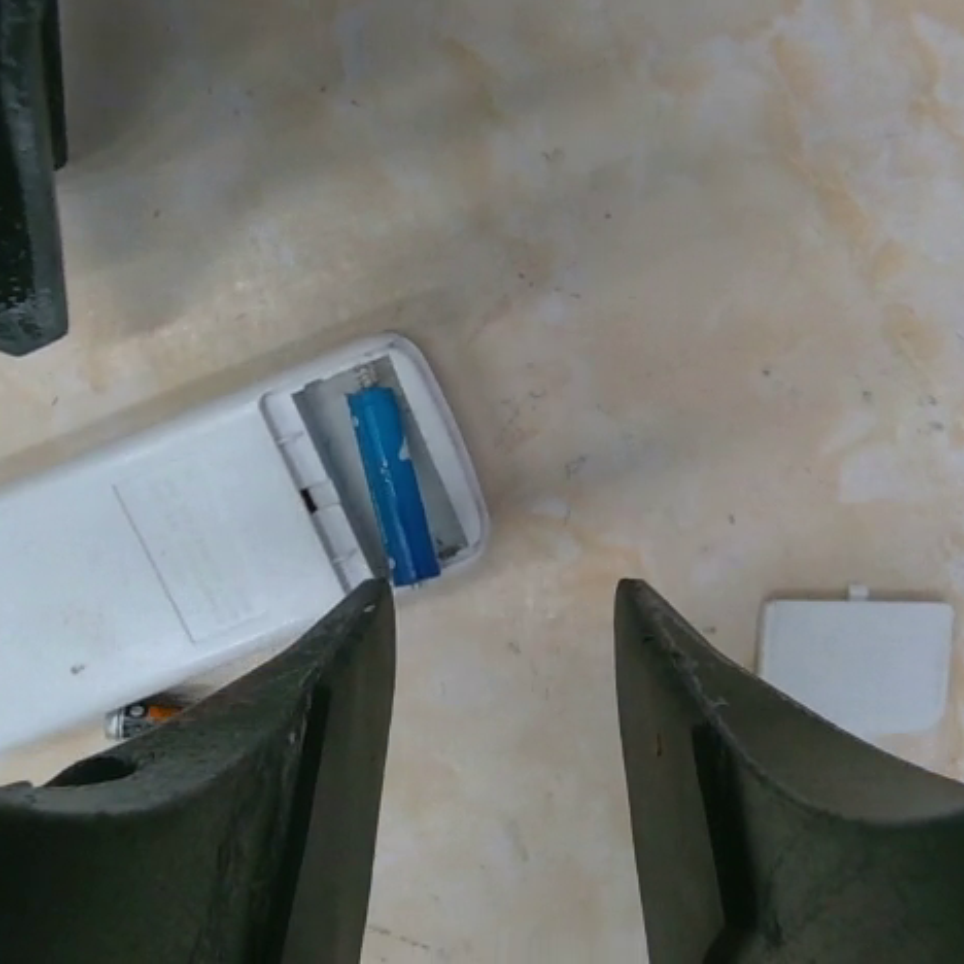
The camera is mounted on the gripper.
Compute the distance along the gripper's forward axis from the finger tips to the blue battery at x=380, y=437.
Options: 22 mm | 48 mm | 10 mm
48 mm
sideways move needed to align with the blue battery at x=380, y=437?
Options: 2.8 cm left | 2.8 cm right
2.8 cm left
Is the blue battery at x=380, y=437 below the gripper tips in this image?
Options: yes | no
no
